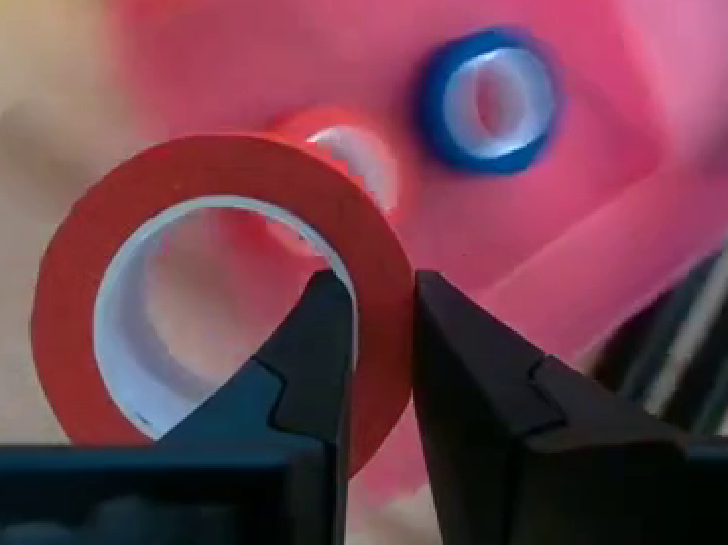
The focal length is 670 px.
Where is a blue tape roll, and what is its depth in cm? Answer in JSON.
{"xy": [497, 57], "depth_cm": 26.9}
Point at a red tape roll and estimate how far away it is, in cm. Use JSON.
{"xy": [120, 395], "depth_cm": 11.3}
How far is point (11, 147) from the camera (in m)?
0.229
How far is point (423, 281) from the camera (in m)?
0.105
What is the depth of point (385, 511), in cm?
28.7
